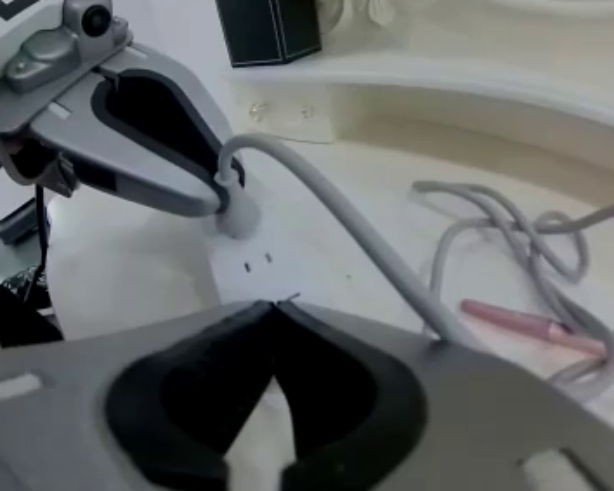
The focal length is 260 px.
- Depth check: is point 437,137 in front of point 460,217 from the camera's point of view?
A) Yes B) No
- B
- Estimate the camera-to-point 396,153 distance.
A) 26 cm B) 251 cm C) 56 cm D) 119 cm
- A
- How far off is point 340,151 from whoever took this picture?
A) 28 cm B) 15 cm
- A
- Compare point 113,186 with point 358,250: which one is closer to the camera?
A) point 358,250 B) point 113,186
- B
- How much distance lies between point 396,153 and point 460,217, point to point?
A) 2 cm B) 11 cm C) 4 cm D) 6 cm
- B
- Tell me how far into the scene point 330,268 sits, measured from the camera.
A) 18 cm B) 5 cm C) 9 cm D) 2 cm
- A
